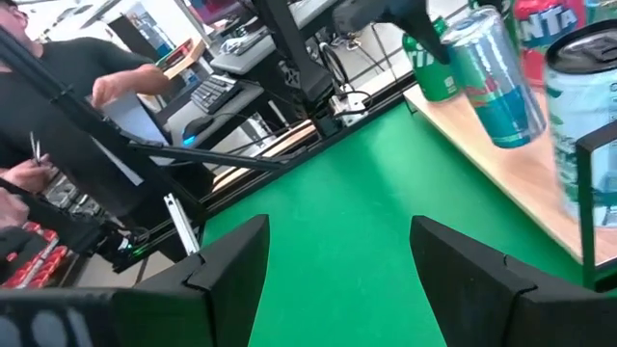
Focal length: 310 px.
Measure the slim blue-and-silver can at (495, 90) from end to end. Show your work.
True size ~ 13.9 cm
Opposite edges: (465, 19), (519, 145)
Size in pixels = sqrt((519 - 465)**2 + (145 - 19)**2) = 137 px
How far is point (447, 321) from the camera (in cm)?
8.3
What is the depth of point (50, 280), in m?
2.917
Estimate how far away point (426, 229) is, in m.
0.094
